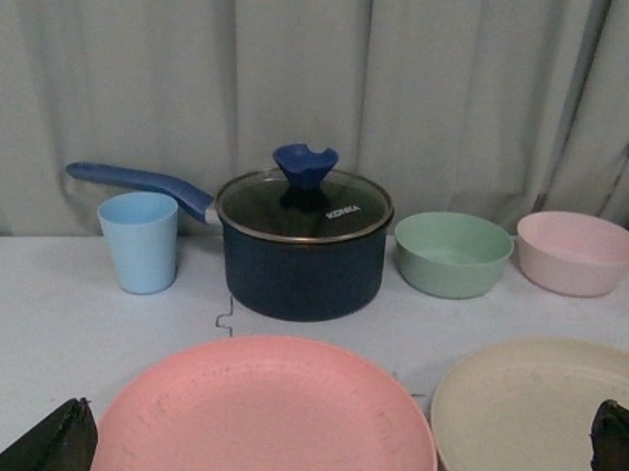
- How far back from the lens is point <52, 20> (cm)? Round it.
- 56 centimetres
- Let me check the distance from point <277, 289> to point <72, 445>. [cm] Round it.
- 47 centimetres
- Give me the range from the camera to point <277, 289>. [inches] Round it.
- 22 inches
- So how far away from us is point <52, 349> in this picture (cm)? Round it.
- 52 centimetres
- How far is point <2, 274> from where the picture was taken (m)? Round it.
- 0.62 metres
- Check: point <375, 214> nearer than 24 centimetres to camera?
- no
